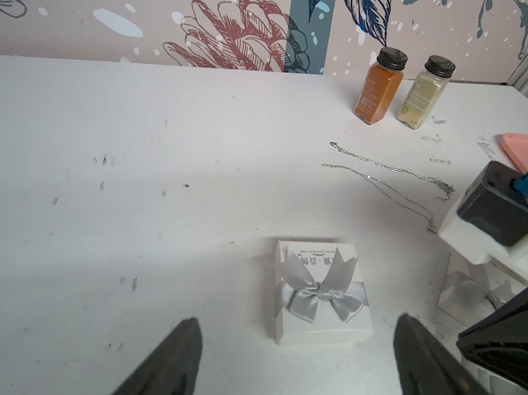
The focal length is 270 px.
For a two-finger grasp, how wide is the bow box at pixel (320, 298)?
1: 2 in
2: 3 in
2
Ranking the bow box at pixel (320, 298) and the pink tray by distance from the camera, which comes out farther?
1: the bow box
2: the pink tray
2
